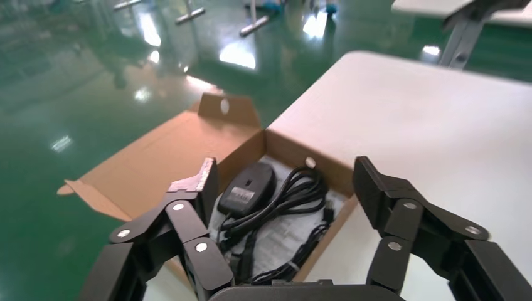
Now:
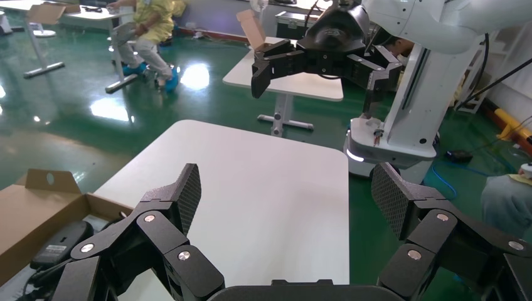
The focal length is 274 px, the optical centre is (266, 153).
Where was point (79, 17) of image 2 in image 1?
out of view
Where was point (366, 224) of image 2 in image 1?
out of view
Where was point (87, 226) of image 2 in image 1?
[271, 170]
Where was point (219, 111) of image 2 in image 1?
hidden
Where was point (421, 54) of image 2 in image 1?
out of view
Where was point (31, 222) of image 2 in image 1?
[212, 155]
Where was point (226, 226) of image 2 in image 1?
[457, 201]
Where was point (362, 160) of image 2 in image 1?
out of view
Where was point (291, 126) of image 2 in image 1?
hidden
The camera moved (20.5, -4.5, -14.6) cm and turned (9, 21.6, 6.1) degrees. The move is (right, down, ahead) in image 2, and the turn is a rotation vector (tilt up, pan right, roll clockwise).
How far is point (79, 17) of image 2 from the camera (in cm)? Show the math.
Match in image 1: out of view, so can't triangulate
Depth by eye: about 221.0 cm
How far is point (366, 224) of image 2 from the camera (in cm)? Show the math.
Match in image 1: out of view, so can't triangulate
Depth by eye: about 170.4 cm
